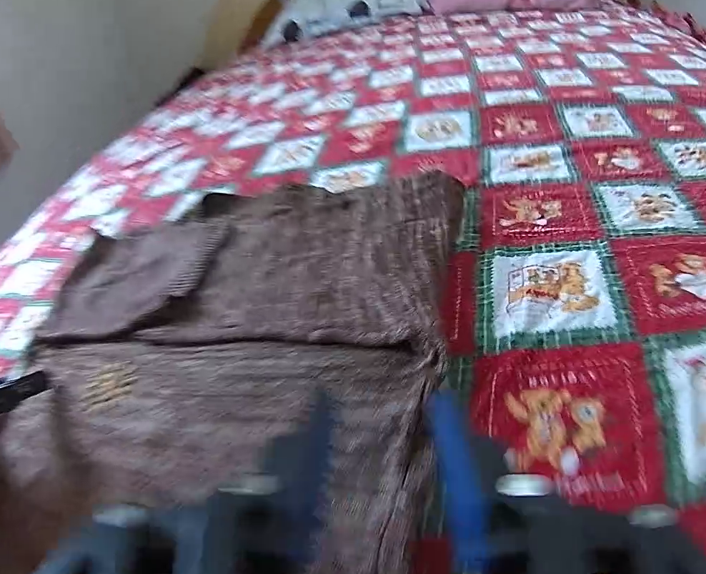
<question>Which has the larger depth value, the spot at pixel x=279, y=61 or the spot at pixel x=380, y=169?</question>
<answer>The spot at pixel x=279, y=61</answer>
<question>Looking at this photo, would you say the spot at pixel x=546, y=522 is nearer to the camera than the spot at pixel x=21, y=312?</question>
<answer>Yes</answer>
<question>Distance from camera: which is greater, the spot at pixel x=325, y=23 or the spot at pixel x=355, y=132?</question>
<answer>The spot at pixel x=325, y=23</answer>
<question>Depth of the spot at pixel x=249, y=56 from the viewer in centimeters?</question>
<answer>143.1 centimetres</answer>
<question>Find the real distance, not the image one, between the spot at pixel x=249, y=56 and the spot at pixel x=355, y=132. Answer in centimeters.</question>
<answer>117.2 centimetres</answer>
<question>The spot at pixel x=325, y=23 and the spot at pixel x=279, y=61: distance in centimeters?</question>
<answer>34.0 centimetres</answer>
